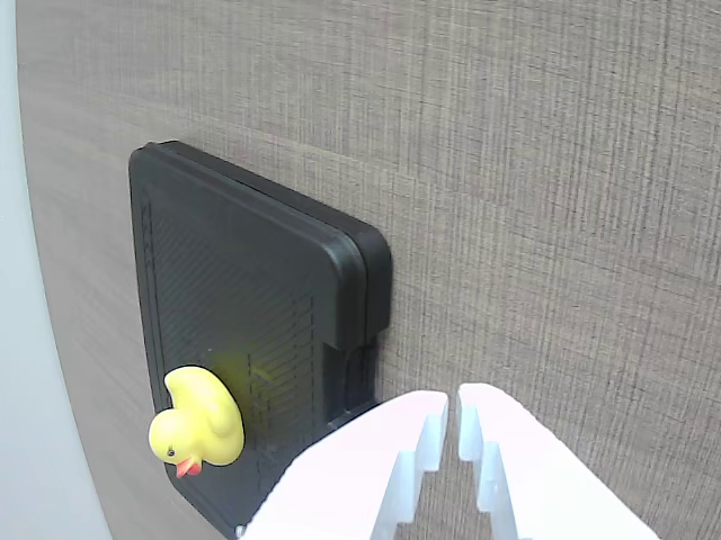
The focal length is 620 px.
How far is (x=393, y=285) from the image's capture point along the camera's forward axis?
0.544ft

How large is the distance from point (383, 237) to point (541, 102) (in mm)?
59

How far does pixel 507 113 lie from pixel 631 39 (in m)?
0.034

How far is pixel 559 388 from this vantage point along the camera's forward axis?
0.142 m

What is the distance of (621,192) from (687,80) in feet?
0.094

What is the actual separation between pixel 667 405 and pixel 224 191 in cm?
13.6

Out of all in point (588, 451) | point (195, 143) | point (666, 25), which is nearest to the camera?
point (666, 25)

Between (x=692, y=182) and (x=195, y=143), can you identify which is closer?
(x=692, y=182)

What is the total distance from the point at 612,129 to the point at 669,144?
0.042ft

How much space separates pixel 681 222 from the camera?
0.111 m

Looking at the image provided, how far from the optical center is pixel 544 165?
0.418 ft

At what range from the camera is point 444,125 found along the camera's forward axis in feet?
0.461

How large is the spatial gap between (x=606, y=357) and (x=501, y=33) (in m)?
0.075

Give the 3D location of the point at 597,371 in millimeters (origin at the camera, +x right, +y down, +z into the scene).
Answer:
(44, 24, 134)

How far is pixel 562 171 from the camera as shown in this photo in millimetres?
125

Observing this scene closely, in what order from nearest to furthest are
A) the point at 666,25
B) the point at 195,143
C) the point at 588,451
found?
the point at 666,25
the point at 588,451
the point at 195,143

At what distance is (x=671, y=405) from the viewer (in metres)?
0.123

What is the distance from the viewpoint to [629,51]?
0.107m

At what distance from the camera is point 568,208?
127mm

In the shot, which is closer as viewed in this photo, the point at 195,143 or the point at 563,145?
the point at 563,145

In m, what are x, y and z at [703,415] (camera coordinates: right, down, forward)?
(0.066, 0.033, 0.118)

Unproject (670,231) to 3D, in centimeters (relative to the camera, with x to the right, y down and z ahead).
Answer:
(5.3, -0.7, 11.3)

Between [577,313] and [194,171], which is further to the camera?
[194,171]
